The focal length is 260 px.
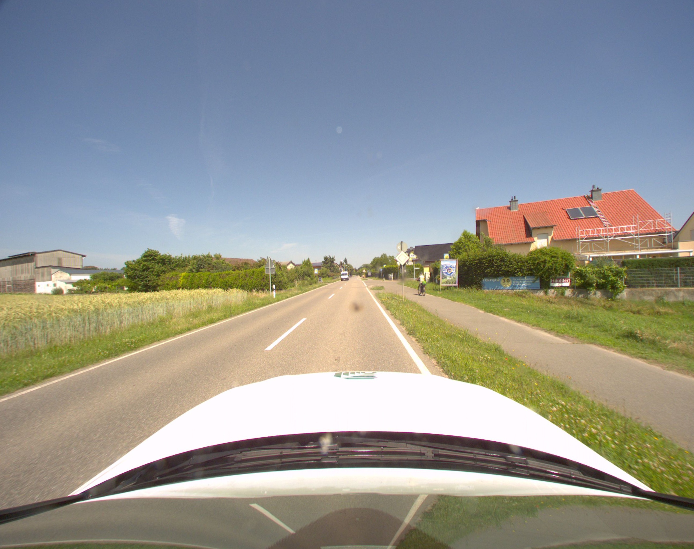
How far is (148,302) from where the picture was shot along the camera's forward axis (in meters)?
9.89

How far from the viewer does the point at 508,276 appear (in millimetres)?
20132

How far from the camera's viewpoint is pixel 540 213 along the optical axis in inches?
1172

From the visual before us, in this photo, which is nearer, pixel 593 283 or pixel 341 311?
pixel 341 311

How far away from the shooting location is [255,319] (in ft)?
32.7

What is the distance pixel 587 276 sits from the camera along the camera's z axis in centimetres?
1781

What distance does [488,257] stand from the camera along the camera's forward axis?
66.5ft

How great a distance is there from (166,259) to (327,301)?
1528 inches

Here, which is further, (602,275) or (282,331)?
(602,275)

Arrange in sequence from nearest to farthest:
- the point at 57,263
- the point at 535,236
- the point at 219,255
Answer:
the point at 535,236 < the point at 219,255 < the point at 57,263

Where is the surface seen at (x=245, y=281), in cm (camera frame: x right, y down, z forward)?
(-1289, 104, 3156)

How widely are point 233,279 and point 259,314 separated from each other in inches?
919

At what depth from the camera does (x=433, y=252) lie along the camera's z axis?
6225cm

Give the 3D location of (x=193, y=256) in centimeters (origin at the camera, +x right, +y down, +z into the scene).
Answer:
(-2314, -235, 3795)

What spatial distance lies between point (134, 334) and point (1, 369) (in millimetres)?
2470

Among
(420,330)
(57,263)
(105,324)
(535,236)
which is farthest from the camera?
(57,263)

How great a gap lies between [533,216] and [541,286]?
1409 cm

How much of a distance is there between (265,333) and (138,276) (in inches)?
1756

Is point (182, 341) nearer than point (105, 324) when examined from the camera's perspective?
Yes

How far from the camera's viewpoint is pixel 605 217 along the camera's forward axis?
2624 centimetres

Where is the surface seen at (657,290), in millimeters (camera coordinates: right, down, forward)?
(19596, 1106, 16621)

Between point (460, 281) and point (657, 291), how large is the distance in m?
11.9

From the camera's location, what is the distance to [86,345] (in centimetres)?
646
